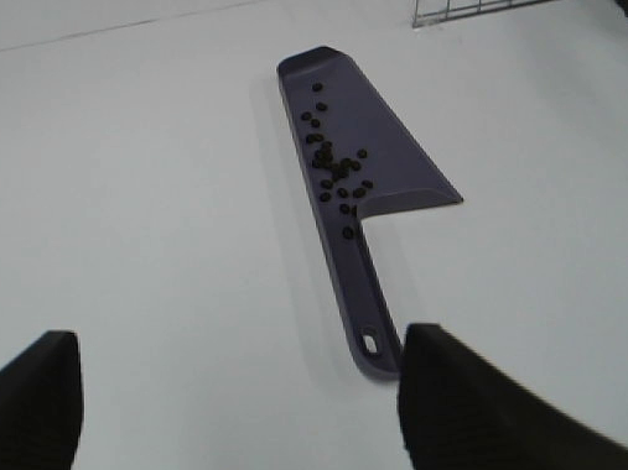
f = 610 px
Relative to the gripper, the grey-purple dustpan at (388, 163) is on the right.
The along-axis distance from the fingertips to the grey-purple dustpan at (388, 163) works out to 38.8 cm.
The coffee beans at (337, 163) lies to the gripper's right.
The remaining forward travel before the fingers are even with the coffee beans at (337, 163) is 39.2 cm.
